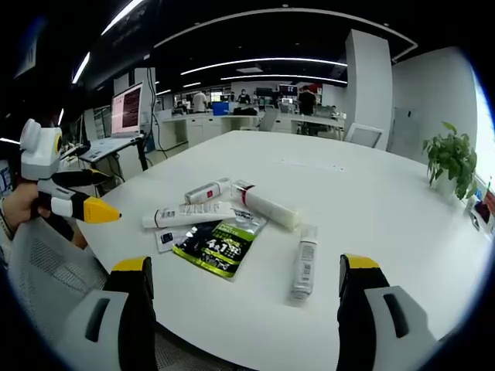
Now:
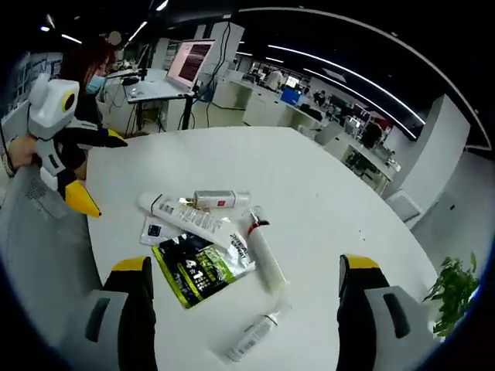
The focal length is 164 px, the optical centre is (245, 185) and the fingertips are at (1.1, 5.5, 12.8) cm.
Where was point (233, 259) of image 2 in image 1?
[244, 223]
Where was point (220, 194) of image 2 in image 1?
[205, 187]
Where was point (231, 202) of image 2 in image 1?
[217, 189]
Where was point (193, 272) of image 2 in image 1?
[218, 247]
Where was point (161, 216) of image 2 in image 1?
[166, 224]
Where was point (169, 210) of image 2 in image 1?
[171, 214]
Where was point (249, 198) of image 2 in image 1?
[229, 181]
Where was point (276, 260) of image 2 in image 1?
[277, 204]
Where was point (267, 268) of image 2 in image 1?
[274, 215]
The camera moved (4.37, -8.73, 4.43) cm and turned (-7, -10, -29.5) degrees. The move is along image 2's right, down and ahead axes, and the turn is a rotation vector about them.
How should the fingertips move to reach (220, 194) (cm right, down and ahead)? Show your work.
In image 1: (205, 187)
Lens distortion: small
Corrected for the turn = (205, 187) rotated by (7, 10, 29.5) degrees = (242, 155)
Parallax in y = 155 - 194 = -39 px
Pixels from centre = 155 - 185 = -30 px
Depth = (focal length * move down - pixels from centre * move ahead) / parallax = (164 * (-8.73) - (-30) * 4.43) / (-39) = (-1431.72 - (-132.9)) / (-39) = -1298.82 / (-39) = 33.3 cm
Right of the camera = (x - centre x) * depth / focal length = (220 - 245) * 33.3 / 164 = -5.1 cm
Down from the camera = (y - centre y) * depth / focal length = (194 - 185) * 33.3 / 164 = 1.8 cm
Offset = (right, down, depth) - fingertips = (-5.1, 1.8, 33.3) - (1.1, 5.5, 12.8) = (-6.2, -3.7, 20.5) cm
If I closed now, would that point be between the fingertips? no
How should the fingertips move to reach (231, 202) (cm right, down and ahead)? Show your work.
In image 1: (217, 189)
Lens distortion: small
Corrected for the turn = (217, 189) rotated by (7, 10, 29.5) degrees = (251, 163)
Parallax in y = 163 - 202 = -39 px
Pixels from centre = 163 - 185 = -22 px
Depth = (focal length * move down - pixels from centre * move ahead) / parallax = (164 * (-8.73) - (-22) * 4.43) / (-39) = (-1431.72 - (-97.46)) / (-39) = -1334.26 / (-39) = 34.2 cm
Right of the camera ≈ -2.8 cm
Down from the camera ≈ 3.4 cm
Offset = (right, down, depth) - fingertips = (-2.8, 3.4, 34.2) - (1.1, 5.5, 12.8) = (-3.9, -2.1, 21.4) cm
If I closed now, would that point be between the fingertips? no
